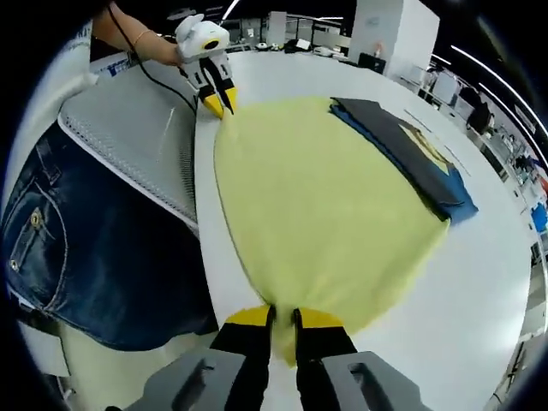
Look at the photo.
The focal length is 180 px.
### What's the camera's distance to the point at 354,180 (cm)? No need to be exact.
19 cm.

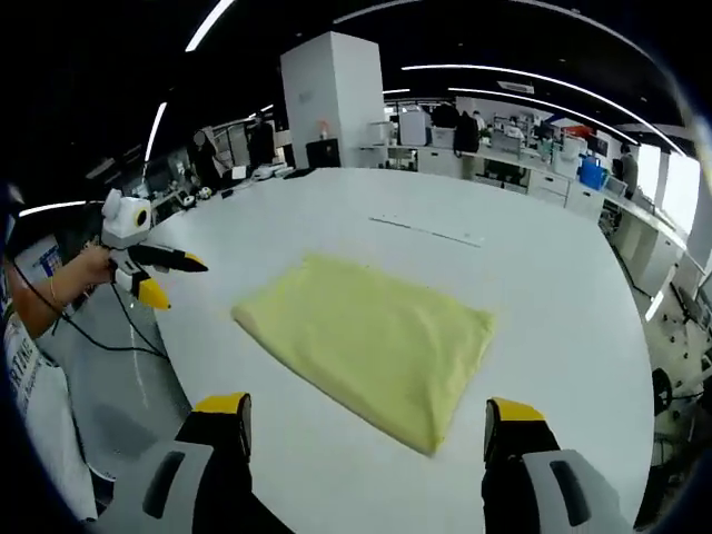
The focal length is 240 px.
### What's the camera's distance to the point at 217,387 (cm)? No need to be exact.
26 cm.

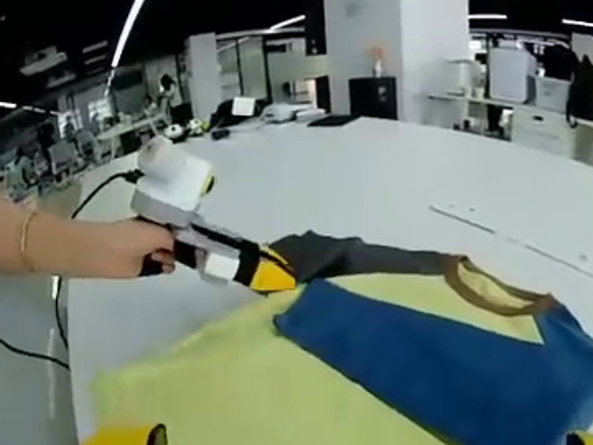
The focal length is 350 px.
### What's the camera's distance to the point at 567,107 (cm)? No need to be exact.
164 cm.

